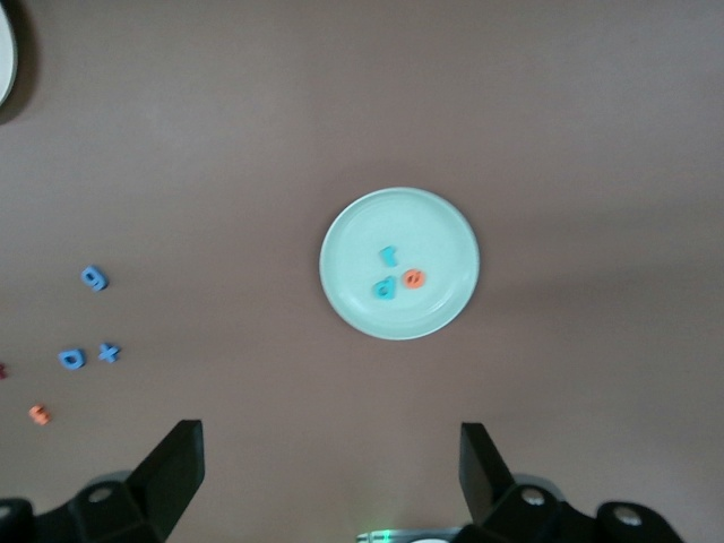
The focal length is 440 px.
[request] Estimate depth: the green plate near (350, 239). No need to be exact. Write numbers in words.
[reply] five hundred sixty-seven millimetres
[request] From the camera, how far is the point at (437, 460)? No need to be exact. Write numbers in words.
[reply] six hundred fifty-eight millimetres
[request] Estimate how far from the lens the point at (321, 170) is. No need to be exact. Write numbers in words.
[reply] five hundred forty-nine millimetres
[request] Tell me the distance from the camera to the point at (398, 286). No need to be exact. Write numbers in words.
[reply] five hundred eighty-two millimetres
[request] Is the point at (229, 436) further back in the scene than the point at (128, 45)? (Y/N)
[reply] Y
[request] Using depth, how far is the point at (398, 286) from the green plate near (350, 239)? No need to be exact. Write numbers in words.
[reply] ninety millimetres
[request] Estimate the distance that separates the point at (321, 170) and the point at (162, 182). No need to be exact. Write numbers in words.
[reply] two hundred ten millimetres
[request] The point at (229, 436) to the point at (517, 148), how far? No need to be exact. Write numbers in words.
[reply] five hundred seventy-nine millimetres
